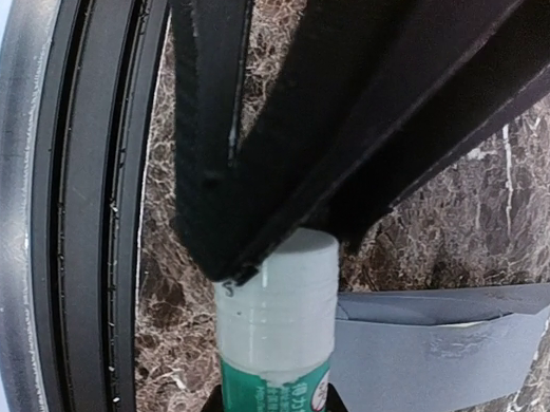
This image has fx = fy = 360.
As far as I can tell, the point at (490, 61) is 0.049 meters from the camera.
The point at (11, 263) appears at a camera distance of 0.155 meters.
The camera is separated from the point at (119, 263) by 0.171 meters.
Of the point at (2, 404) and the point at (410, 125), nearest the camera position is the point at (410, 125).
Measured point to point, the point at (410, 125) and the point at (490, 61) are 0.018 meters apart.
The point at (64, 214) is at a depth of 0.161 meters.
From the point at (2, 404) to the point at (11, 263) it is 0.102 meters.
From the viewpoint of this photo, the point at (114, 357) is 0.177 meters away.
